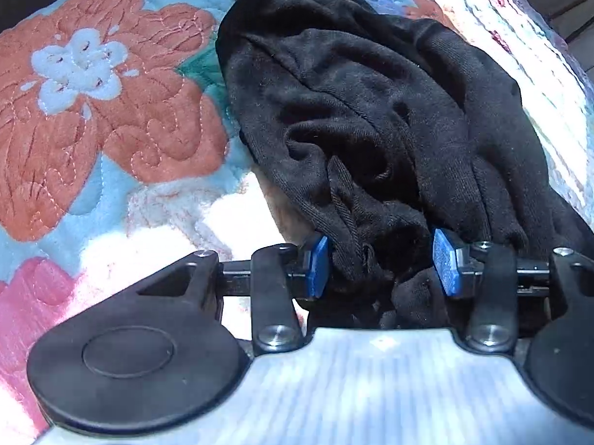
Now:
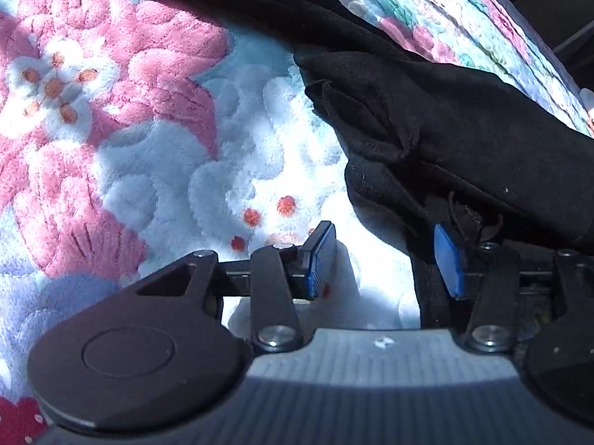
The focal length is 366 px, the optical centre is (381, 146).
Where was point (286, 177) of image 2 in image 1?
hidden
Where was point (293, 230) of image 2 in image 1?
hidden
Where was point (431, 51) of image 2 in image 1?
out of view
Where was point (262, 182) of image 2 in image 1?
hidden
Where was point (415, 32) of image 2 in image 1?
out of view
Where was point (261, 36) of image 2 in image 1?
hidden
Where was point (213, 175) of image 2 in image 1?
hidden
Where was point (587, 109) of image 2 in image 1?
out of view
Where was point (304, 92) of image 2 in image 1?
out of view
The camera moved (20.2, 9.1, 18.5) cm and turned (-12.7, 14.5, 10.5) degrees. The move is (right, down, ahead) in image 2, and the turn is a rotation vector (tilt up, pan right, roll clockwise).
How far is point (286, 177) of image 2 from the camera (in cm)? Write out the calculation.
Same point in image 1: hidden, so can't triangulate
Depth ≈ 16.3 cm
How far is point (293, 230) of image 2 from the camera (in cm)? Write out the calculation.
Same point in image 1: hidden, so can't triangulate
Depth ≈ 15.3 cm
